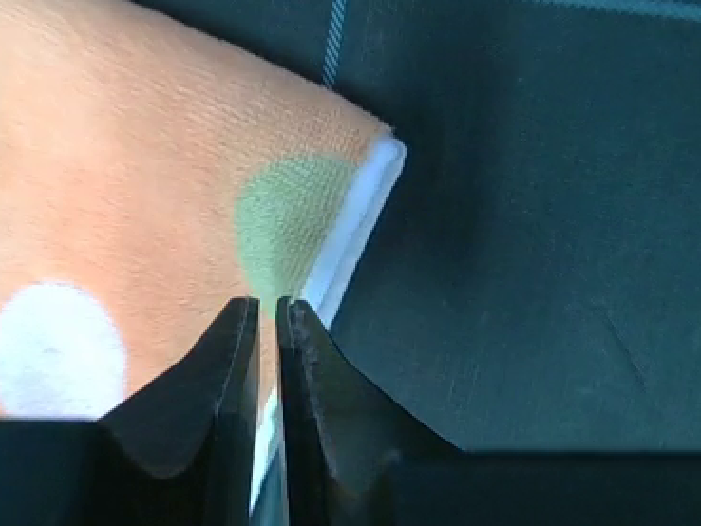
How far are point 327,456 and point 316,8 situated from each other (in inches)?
4.60

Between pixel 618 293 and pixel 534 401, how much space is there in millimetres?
32

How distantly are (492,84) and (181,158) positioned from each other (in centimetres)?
7.3

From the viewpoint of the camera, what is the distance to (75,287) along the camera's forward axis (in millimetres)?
197

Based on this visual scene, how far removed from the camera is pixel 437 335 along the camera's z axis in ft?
0.586

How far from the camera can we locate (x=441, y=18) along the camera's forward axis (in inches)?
6.20

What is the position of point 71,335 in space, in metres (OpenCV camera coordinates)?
(-0.078, 0.020, 0.202)

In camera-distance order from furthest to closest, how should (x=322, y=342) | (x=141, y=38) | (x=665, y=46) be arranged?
1. (x=141, y=38)
2. (x=665, y=46)
3. (x=322, y=342)

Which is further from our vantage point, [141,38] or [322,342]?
[141,38]

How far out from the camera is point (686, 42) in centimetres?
14.7

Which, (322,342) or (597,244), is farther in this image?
(597,244)

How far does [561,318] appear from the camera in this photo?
170 mm

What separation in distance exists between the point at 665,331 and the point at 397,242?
6.0 cm

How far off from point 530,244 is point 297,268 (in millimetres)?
52

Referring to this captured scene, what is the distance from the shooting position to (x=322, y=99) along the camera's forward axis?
0.163 meters

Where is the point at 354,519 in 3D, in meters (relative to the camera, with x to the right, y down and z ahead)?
(0.000, 0.016, 0.047)

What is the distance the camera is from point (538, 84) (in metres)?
0.156

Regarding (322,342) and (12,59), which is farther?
(12,59)

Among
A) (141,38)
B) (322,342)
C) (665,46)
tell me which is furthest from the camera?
(141,38)

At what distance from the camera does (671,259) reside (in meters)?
0.160

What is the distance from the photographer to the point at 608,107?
6.07 inches

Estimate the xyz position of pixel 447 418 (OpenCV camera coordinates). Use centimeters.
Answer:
(2.3, 3.7, 18.4)

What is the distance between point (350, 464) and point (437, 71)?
0.109 metres
